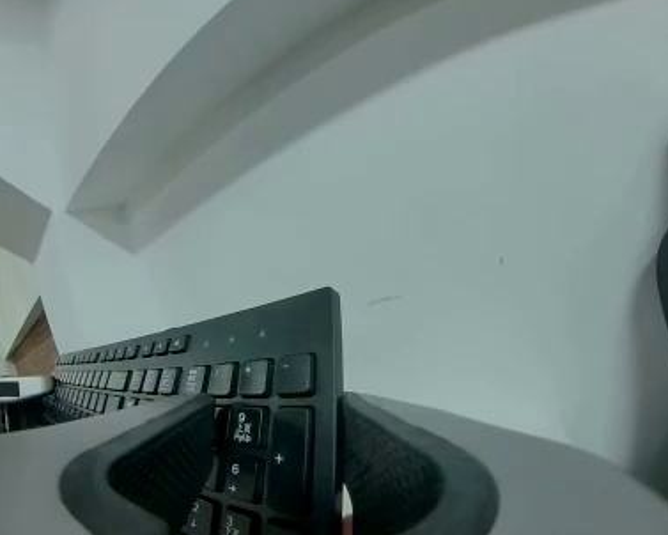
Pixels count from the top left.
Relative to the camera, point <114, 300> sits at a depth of 20.4 inches.
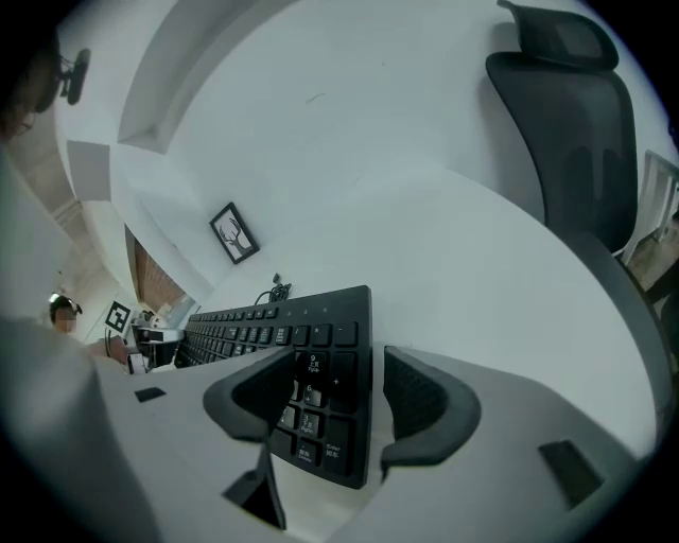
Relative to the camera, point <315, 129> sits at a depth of 12.4 inches.
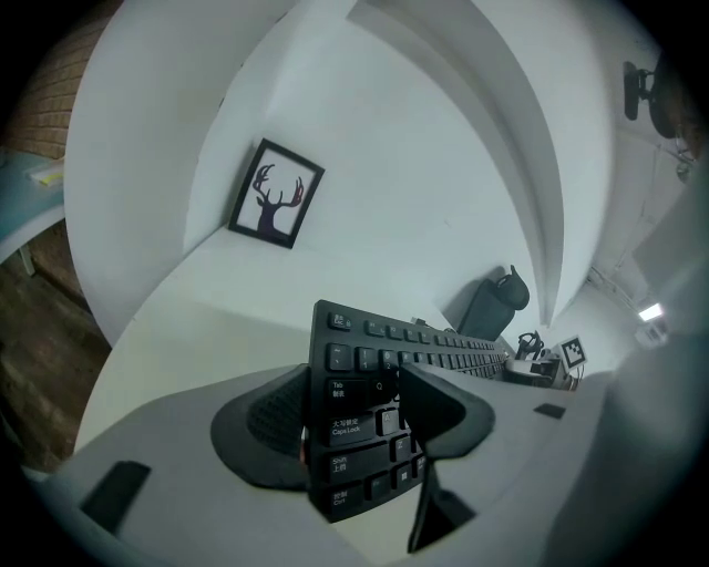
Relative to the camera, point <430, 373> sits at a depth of 3.3 inches.
